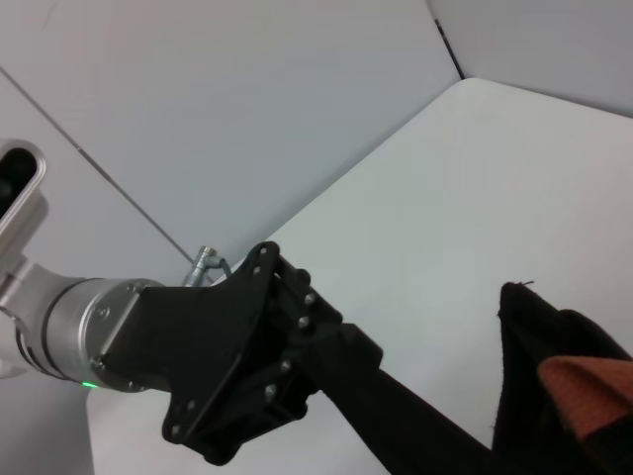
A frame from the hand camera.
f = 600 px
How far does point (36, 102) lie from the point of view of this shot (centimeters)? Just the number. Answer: 58.2
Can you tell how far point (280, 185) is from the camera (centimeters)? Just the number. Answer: 72.2
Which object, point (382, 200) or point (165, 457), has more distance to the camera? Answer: point (382, 200)
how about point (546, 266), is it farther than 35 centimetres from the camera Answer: Yes
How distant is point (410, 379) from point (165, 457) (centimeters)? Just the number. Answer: 24.4
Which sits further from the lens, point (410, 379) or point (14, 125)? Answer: point (14, 125)
